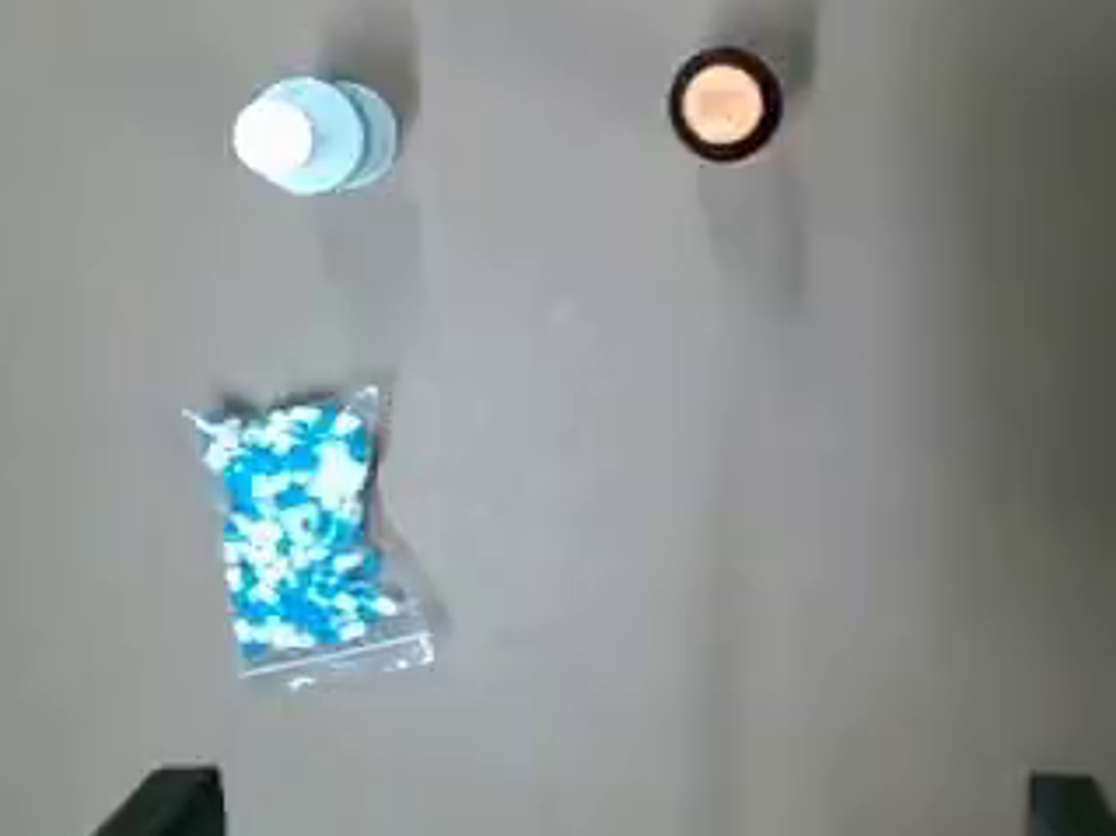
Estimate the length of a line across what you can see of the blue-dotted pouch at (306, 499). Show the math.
Real size ≈ 13.4 cm
Endpoints: (288, 402), (340, 674)
Size in the image = √((340 − 288)² + (674 − 402)²) = 277 px
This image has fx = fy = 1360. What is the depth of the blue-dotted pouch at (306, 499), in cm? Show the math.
Depth = focal length × real size ÷ size in the image = 1360 × 13.4 ÷ 277 = 65.8 cm
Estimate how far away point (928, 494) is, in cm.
62.3
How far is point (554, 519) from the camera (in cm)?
63.0
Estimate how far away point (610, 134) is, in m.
0.599
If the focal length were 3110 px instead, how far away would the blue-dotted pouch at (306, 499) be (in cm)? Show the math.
Depth = focal length × real size ÷ size in the image = 3110 × 13.4 ÷ 277 = 150.4 cm
